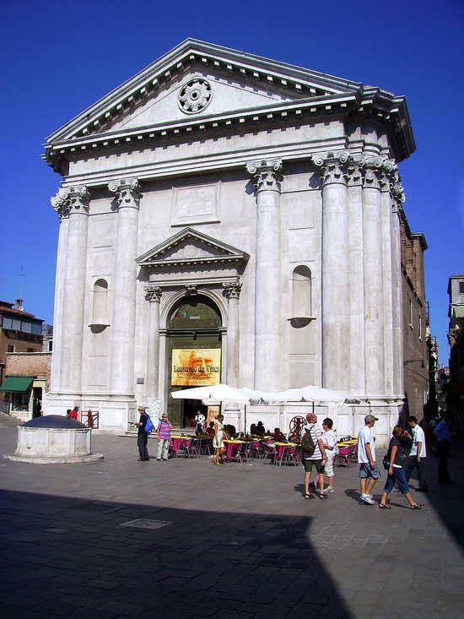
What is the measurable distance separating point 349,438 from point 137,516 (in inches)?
496

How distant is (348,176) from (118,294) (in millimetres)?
12202

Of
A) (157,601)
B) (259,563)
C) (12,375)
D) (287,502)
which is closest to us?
(157,601)

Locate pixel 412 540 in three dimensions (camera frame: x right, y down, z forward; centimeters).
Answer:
(276, 352, 934)

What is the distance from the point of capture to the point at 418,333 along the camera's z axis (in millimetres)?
43438

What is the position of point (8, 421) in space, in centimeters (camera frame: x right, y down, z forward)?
(-1509, 756, 4122)

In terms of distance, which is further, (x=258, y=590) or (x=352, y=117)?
(x=352, y=117)

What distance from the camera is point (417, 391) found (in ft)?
127

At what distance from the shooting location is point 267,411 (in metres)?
25.6

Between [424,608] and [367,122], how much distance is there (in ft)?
78.0

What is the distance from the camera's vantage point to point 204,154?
2894 centimetres

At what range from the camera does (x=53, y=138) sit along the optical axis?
3266 centimetres

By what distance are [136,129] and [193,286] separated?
8.29 metres

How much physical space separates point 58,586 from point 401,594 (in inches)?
150

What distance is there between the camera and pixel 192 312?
29469mm

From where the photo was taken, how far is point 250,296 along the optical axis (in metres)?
27.8

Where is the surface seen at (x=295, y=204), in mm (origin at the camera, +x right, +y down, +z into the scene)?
(2864, -4703, 27500)

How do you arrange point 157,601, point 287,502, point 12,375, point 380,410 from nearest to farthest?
point 157,601
point 287,502
point 380,410
point 12,375

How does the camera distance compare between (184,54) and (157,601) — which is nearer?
(157,601)

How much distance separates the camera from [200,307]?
1158 inches

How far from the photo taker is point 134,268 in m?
30.2

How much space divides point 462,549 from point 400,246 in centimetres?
2391

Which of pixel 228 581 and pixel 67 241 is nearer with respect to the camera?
pixel 228 581
